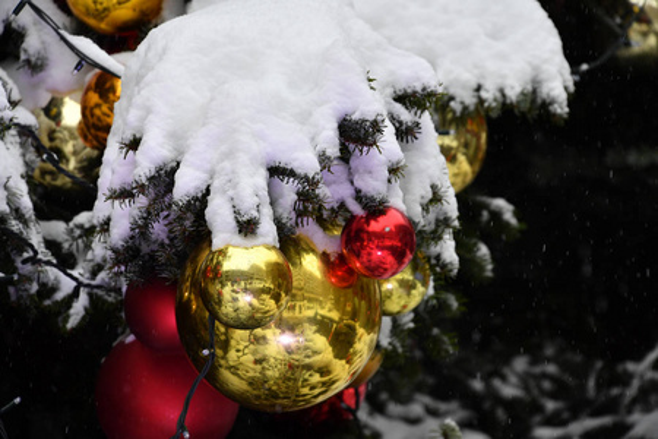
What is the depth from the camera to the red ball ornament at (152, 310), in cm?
276.4
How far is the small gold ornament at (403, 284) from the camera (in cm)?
288.4
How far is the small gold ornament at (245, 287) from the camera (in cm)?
257.5
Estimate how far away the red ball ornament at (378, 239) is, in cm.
267.7
